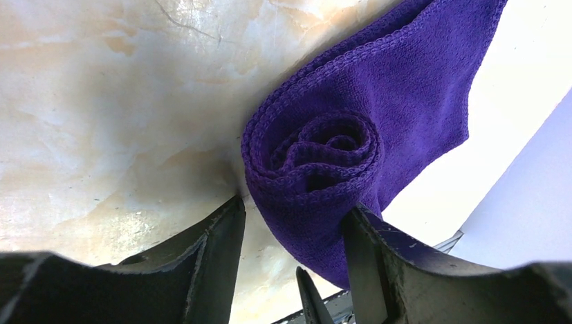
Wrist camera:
Operator: Check whether the point at <102, 210> lies at a greater depth than the point at <132, 33>. Yes or no?
Robot: yes
Operator: Is the point at <268, 259> farther from the camera than the point at <45, 238>? Yes or no?
Robot: yes
Operator: Would the point at <360, 216> be farther from the viewpoint than the point at <127, 45>? Yes or no?
Robot: yes
Operator: Give the 3D distance separating the point at <127, 45> and the point at <360, 216>. Give it in centimetres. Reply in plain English.
Robot: Measured point to point, the point at <127, 45> and the point at <360, 216> are 9.5 cm apart.
Operator: If you measured straight from the point at <551, 124> to the point at <102, 210> with a ruler, what would you get (centimetres)? Reply in plain English.
Robot: The estimated distance from the point at <102, 210> to the point at <551, 124> is 78.3 cm.
Operator: the camera and the point at <551, 124> less than 25 cm apart? Yes or no?
Robot: no
